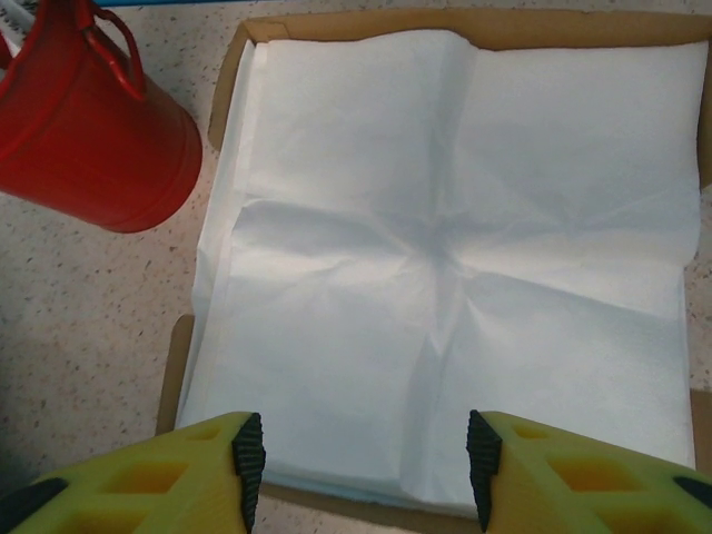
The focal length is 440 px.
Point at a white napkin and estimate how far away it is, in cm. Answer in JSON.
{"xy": [451, 228], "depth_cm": 18.6}
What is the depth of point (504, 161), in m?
0.187
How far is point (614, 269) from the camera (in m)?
0.173
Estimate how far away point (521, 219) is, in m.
0.181
